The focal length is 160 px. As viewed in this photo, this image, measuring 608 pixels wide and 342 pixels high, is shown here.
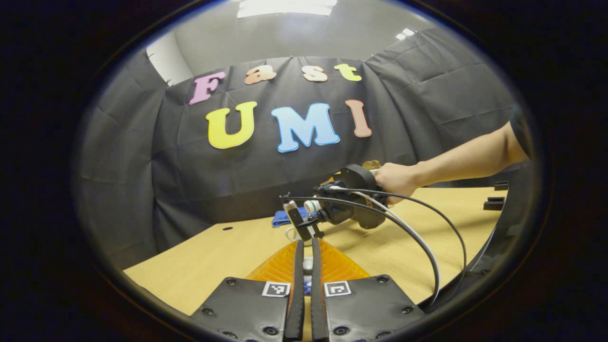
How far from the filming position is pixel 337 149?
0.89m

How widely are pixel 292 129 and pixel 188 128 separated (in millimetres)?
739

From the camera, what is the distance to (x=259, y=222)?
2.478ft

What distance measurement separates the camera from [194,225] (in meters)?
0.75

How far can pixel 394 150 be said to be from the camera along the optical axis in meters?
0.91

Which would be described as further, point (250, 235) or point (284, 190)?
point (284, 190)

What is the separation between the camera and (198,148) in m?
0.78

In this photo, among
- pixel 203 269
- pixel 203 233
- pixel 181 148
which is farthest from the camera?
pixel 181 148

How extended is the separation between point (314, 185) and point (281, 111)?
562 millimetres

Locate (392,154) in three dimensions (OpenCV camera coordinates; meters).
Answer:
(0.615, -0.168, 0.916)

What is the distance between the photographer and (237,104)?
33.53 inches

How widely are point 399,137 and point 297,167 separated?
0.76m

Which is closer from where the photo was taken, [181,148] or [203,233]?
[203,233]

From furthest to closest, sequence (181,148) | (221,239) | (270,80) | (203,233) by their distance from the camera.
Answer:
1. (270,80)
2. (181,148)
3. (203,233)
4. (221,239)

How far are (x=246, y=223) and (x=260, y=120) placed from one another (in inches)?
27.27

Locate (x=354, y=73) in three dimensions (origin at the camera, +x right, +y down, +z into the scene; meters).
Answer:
(0.446, -1.031, 1.003)

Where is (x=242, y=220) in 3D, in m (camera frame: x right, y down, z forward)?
(-0.370, 0.311, 0.831)

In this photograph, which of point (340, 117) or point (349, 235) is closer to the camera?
point (349, 235)

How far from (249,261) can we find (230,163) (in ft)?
2.17

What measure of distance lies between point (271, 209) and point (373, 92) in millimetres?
1239

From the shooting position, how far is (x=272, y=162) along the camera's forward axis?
0.84m

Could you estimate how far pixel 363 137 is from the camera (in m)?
0.93

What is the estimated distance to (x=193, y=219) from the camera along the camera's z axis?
756 millimetres
